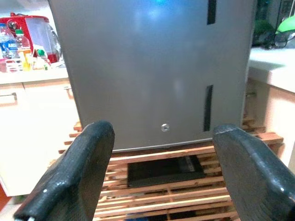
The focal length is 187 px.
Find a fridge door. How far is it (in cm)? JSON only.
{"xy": [152, 69], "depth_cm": 39.6}
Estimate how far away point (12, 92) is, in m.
0.87
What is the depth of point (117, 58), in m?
0.38
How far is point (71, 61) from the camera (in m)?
0.38
